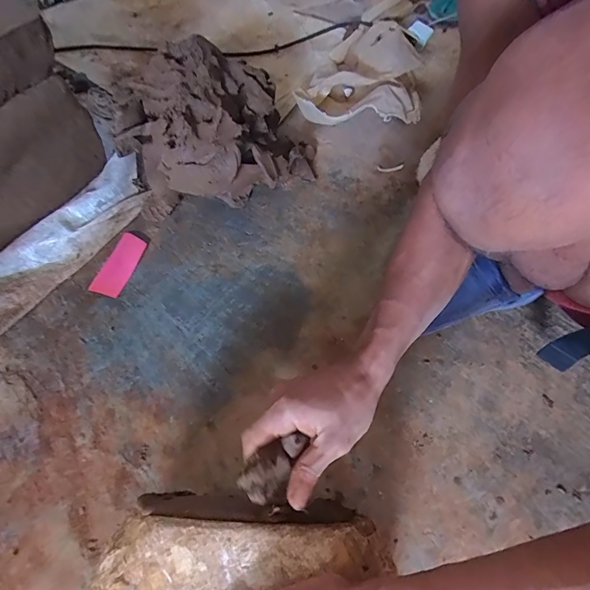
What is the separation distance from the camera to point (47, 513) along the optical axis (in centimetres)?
42.7

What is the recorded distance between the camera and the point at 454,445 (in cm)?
46.5

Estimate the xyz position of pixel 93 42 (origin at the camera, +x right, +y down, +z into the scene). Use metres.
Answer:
(-0.442, -0.552, 0.809)

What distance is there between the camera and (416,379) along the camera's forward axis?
50.4cm

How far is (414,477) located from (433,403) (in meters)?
0.10

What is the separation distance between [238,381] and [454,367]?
0.30m

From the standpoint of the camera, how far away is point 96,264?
1.857 ft

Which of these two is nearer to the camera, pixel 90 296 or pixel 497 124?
pixel 497 124

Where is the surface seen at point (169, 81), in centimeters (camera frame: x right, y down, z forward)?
(-18.3, -31.1, 53.7)

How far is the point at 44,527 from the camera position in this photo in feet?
1.38

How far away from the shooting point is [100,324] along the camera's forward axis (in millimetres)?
530

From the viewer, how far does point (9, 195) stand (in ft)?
1.72

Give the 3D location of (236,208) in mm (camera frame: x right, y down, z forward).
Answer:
(-99, -147, 625)

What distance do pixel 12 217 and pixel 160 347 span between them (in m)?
0.30

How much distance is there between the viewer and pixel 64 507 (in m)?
0.43

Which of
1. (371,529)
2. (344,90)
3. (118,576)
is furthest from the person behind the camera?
(344,90)

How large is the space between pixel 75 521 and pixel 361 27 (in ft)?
3.21

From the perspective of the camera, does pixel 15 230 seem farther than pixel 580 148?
Yes

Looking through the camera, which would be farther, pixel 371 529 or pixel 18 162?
pixel 18 162

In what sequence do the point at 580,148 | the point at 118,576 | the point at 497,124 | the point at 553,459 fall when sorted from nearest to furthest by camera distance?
1. the point at 580,148
2. the point at 497,124
3. the point at 118,576
4. the point at 553,459

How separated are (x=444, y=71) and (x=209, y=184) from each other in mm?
582

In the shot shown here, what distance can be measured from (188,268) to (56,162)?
24.6 cm

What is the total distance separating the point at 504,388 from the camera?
0.50 meters
